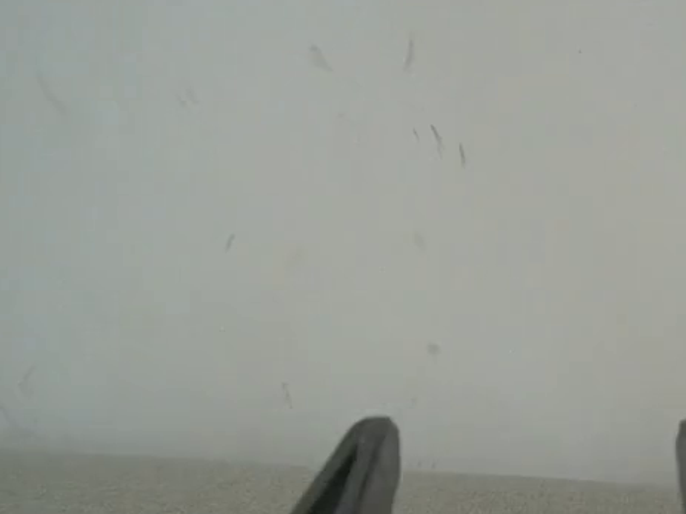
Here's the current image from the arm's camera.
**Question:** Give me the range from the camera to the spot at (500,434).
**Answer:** 0.585 metres

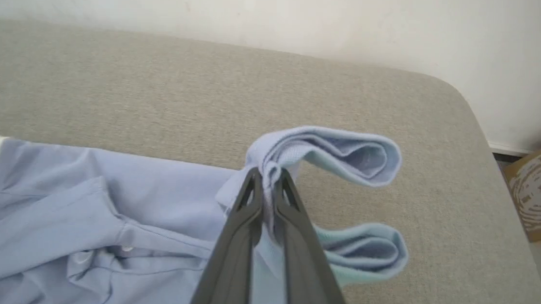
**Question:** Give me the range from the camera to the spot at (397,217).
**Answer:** 0.283 metres

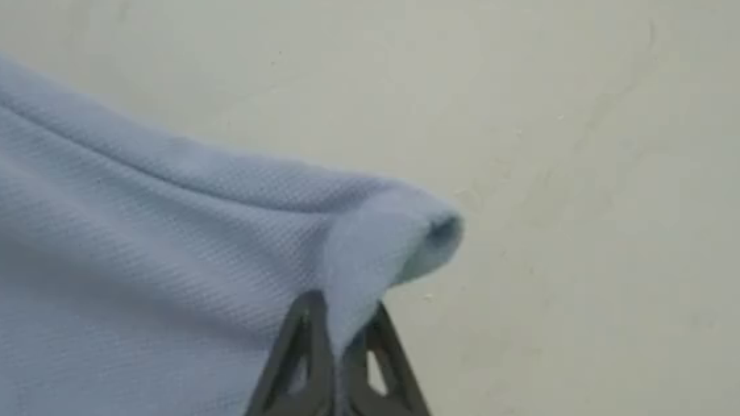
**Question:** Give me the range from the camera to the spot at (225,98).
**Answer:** 0.287 metres

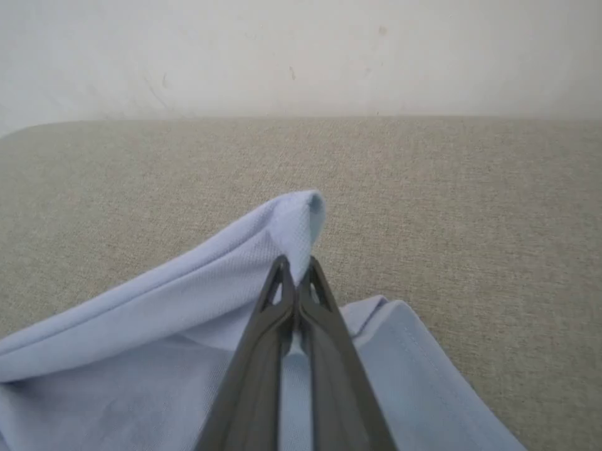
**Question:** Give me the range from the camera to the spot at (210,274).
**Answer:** 0.113 metres

